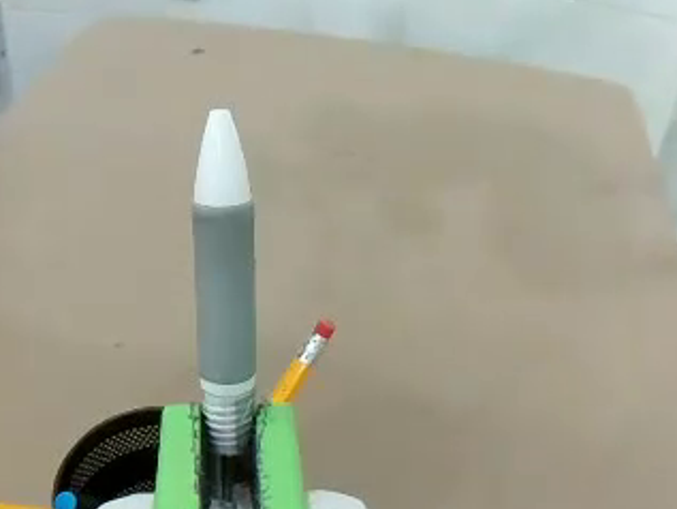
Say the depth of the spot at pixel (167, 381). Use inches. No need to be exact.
~17 inches
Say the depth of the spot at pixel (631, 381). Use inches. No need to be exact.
~18 inches
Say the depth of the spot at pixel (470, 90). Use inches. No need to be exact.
~28 inches
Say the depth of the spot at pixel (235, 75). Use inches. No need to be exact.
~28 inches
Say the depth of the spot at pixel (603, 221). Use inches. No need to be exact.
~23 inches
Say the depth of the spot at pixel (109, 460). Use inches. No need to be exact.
~12 inches
